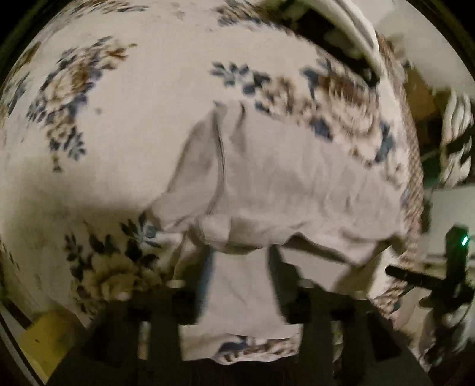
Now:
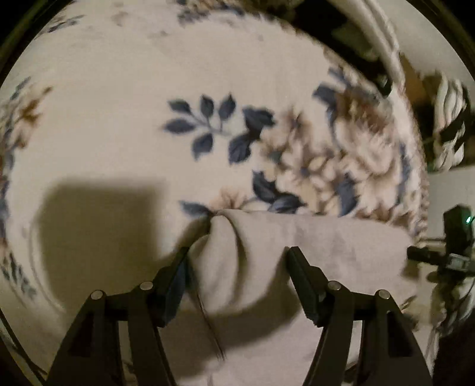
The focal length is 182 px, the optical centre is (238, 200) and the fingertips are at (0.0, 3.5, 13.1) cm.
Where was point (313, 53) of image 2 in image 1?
[305, 49]
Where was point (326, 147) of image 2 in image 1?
[305, 100]
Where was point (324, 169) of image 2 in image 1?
[304, 112]
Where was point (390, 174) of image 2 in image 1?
[369, 136]
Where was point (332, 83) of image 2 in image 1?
[317, 67]
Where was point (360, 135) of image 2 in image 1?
[335, 100]
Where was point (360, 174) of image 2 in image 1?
[334, 122]
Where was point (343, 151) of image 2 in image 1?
[319, 106]
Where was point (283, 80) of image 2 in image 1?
[280, 61]
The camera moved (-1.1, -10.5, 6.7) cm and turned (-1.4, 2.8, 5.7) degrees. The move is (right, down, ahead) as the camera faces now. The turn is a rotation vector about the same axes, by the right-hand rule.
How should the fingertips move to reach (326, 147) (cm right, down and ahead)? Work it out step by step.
Match in image 1: (305, 100)
Lens distortion: too large to triangulate
Depth ≈ 14.6 cm
Right of the camera ≈ 7.9 cm
Down from the camera ≈ -4.8 cm
From the fingertips = (right, down, depth) - fingertips = (7.9, -4.8, 14.6) - (0.0, 3.5, 13.1) = (7.9, -8.3, 1.5) cm
Would closing now pinch that exact spot? no
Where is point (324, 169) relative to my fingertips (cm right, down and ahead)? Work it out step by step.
Match in image 1: (304, 112)
Lens distortion: too large to triangulate
Depth ≈ 14.4 cm
Right of the camera ≈ 7.5 cm
Down from the camera ≈ -2.7 cm
From the fingertips = (right, down, depth) - fingertips = (7.5, -2.7, 14.4) - (0.0, 3.5, 13.1) = (7.5, -6.2, 1.3) cm
Would closing now pinch that exact spot? no
